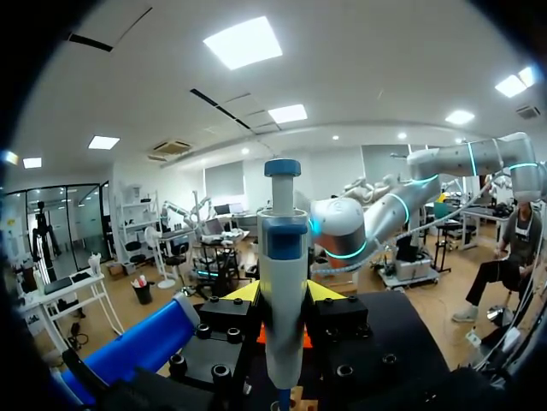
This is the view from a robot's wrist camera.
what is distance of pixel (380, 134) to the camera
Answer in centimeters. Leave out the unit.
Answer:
368.2
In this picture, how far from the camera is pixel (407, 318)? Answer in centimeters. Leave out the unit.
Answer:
41.2
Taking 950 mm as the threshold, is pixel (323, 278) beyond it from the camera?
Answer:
Yes
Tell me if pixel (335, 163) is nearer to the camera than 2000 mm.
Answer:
No
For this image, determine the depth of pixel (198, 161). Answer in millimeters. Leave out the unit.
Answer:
4842
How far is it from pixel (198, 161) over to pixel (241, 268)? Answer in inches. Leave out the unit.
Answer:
139.7
